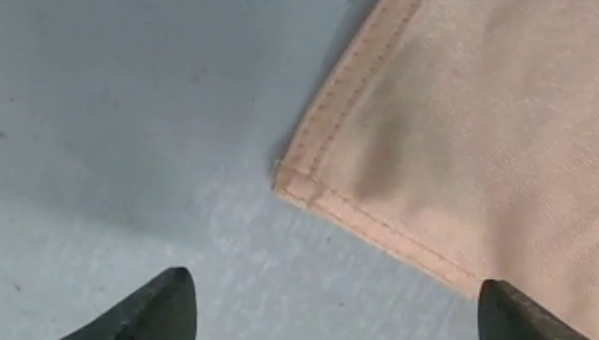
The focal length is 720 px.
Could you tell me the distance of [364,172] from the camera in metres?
0.160

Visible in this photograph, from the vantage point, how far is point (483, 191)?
16.6 cm

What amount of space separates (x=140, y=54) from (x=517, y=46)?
7.7 cm

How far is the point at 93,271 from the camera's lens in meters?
0.164

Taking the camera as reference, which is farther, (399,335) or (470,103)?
(399,335)

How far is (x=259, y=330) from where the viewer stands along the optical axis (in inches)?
6.94

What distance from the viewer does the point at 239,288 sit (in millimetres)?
170

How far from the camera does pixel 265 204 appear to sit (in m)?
0.161

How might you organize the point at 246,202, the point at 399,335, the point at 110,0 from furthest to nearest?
the point at 399,335 → the point at 246,202 → the point at 110,0

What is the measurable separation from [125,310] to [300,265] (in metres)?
0.053

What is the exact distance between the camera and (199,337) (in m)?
0.175

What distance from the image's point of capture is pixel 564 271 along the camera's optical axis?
0.587 feet

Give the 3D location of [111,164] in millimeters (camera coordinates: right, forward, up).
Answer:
(-39, 153, 1)

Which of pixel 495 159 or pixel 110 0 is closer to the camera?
pixel 110 0

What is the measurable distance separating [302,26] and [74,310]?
0.273 ft

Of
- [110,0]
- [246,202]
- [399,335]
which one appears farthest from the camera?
[399,335]

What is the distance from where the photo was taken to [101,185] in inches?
6.10

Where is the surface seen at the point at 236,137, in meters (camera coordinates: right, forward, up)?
(-0.013, 0.153, 0.007)

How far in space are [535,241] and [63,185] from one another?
0.110 m

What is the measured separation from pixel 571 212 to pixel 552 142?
0.021 m

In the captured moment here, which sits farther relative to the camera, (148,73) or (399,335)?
(399,335)

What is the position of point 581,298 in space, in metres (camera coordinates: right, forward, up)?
(0.074, 0.183, -0.034)

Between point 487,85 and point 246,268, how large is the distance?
68mm
